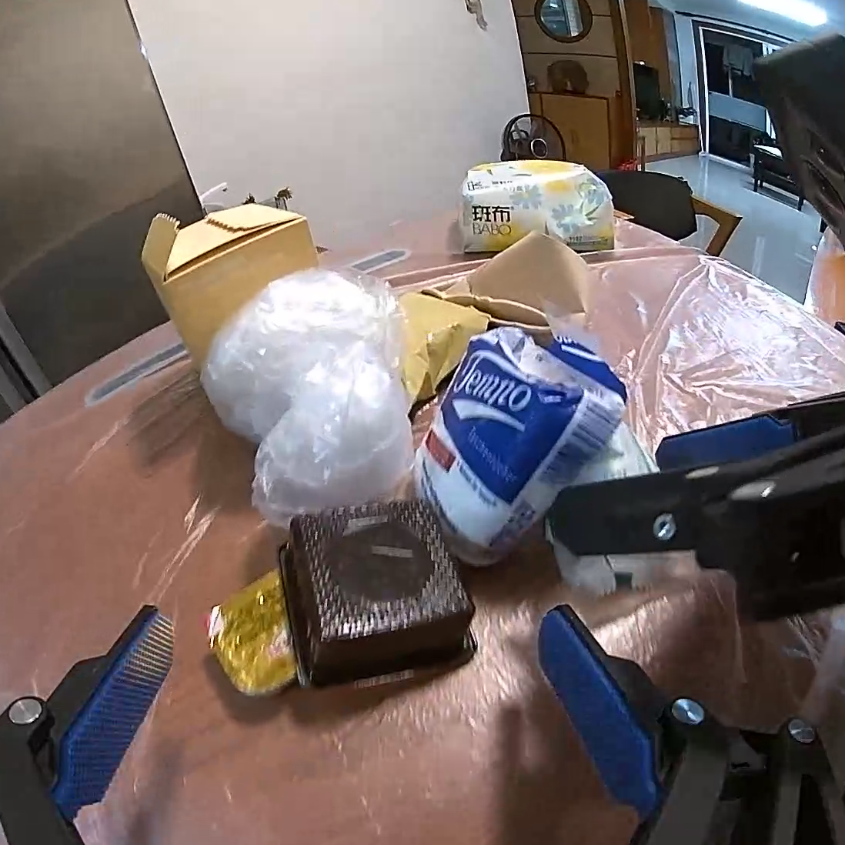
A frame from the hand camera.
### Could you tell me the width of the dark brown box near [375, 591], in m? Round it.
Roughly 0.05 m

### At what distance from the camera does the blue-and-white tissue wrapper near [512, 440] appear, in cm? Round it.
Roughly 13 cm

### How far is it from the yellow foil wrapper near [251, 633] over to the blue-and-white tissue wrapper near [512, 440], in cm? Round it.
Roughly 10 cm

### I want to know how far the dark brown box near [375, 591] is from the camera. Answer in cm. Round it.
Roughly 13 cm

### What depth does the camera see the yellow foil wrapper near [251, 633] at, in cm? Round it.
Roughly 14 cm

